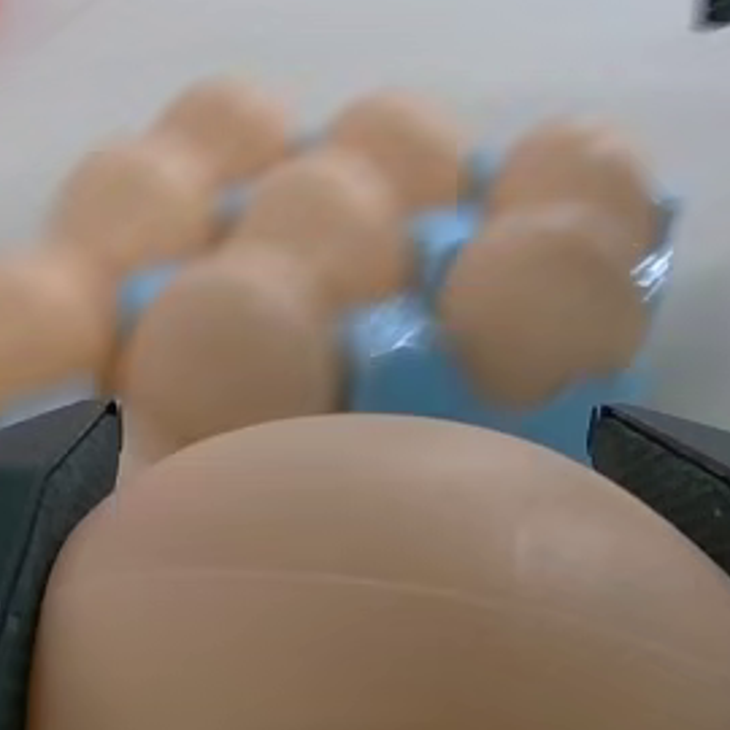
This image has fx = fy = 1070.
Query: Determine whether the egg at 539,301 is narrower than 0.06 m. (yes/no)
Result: yes
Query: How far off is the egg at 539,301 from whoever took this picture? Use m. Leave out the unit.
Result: 0.19
